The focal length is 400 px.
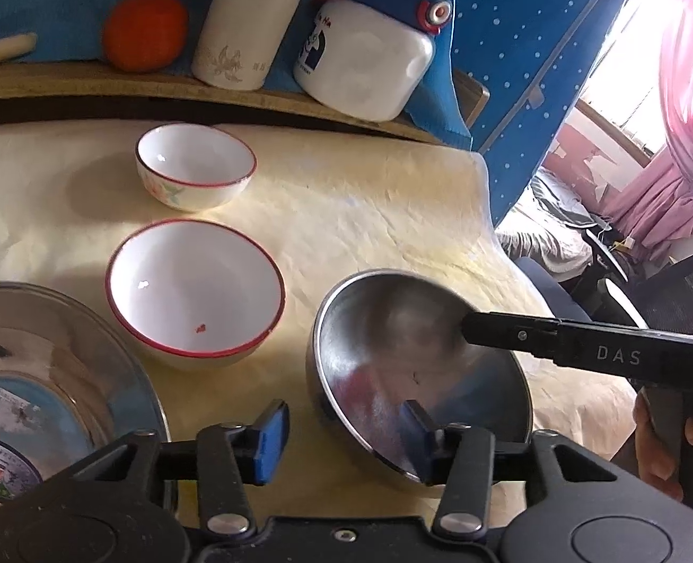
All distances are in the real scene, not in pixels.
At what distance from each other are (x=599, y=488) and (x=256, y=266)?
7.43 inches

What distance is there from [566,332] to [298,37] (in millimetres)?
329

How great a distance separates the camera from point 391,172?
0.390 meters

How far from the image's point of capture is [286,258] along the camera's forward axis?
27.2 cm

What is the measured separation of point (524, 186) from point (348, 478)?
1.816 feet

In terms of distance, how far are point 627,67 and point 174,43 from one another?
2.991 m

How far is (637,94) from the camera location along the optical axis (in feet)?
6.379

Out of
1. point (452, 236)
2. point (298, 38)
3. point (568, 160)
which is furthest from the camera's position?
point (568, 160)

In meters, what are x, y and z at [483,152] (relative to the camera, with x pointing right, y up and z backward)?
(0.208, 0.200, -0.561)

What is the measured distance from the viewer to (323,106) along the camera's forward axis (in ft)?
1.104

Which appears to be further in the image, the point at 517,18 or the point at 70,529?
the point at 517,18

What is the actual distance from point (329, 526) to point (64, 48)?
36.9 cm

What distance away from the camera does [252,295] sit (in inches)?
8.19

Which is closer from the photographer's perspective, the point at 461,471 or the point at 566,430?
the point at 461,471

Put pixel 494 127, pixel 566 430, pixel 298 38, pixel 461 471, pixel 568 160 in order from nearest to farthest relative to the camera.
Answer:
pixel 461 471 < pixel 566 430 < pixel 298 38 < pixel 494 127 < pixel 568 160

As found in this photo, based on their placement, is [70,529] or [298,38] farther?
[298,38]

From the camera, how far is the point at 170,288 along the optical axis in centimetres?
20.8

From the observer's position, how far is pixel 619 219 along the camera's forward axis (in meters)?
2.083

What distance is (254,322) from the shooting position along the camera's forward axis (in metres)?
0.196

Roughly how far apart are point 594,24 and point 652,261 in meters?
2.081

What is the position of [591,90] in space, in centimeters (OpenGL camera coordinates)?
(174.0, 140.4, -220.4)

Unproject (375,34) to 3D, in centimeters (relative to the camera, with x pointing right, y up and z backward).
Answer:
(2.4, 20.5, -28.2)

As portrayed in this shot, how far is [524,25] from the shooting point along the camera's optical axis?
0.415 meters
